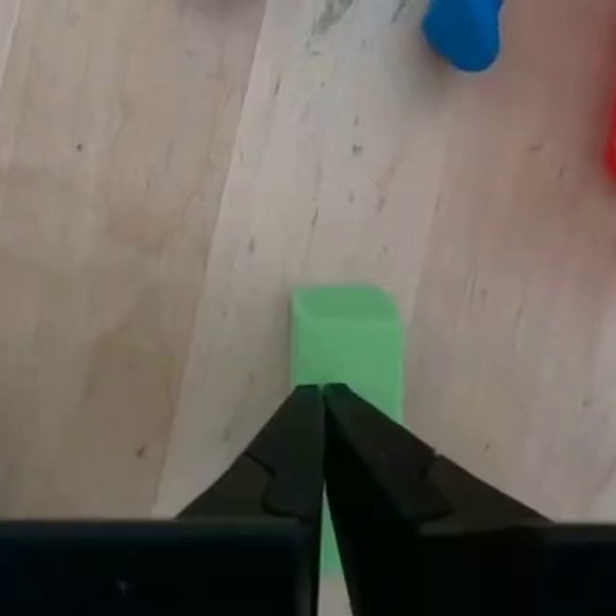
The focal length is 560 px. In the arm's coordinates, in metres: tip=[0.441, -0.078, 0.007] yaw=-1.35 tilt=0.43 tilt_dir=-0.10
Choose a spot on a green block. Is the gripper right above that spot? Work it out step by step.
Green block: pixel (348, 337)
Spot straight below the gripper: (316, 402)
Gap right in the picture ≈ 0.002 m
Gap up in the picture ≈ 0.013 m
Picture right, in the arm's axes = (cos(yaw), sin(yaw)) = (cos(-1.35), sin(-1.35)) = (0.219, -0.976)
Picture up, in the arm's axes = (-sin(yaw), cos(yaw)) = (0.976, 0.219)
Move = gap right × picture right + gap up × picture up = 0.002 × (0.219, -0.976) + 0.013 × (0.976, 0.219) = (0.013, 0.001) m
Target = tip + move = (0.441, -0.078) + (0.013, 0.001) = (0.454, -0.077) m
Distance to move = √(0.013² + 0.001²) = 0.013 m
Lined up (within 0.02 m)? 0.013 < 0.02, so yes
